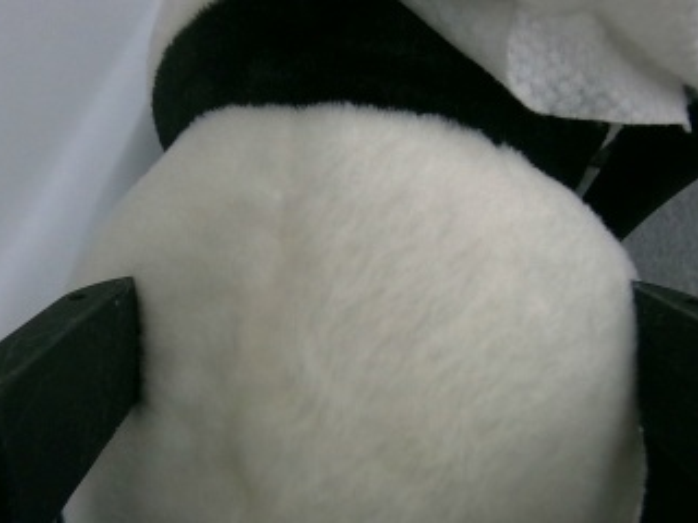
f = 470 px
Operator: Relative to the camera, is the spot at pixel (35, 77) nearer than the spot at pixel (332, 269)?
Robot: Nope
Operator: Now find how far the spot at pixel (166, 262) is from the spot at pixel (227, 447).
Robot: I get 1.4 in.
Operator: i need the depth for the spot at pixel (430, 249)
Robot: About 3.5 in.
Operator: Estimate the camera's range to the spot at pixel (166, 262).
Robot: 3.4 in, roughly.
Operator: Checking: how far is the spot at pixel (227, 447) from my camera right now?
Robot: Around 3.4 in.
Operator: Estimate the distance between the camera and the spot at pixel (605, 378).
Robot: 3.2 in, roughly.
